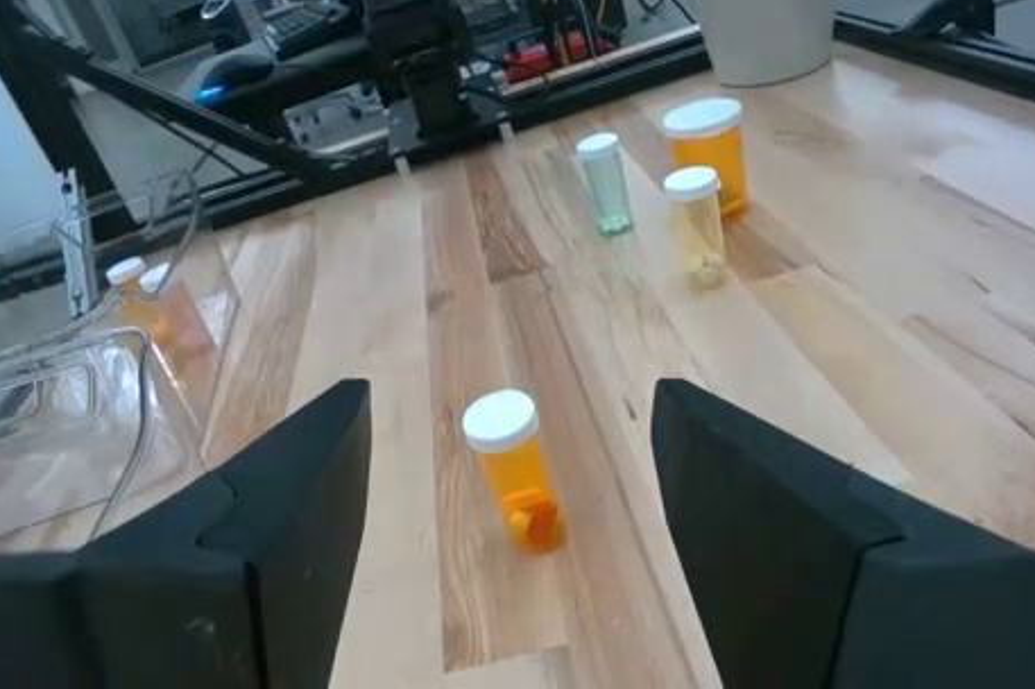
Would the white cap at (x=499, y=424) go between two walls 5.4 centimeters apart?

yes

the depth at the white cap at (x=499, y=424)? Reply in plain English.

The white cap at (x=499, y=424) lies at roughly 27.8 centimeters from the camera.

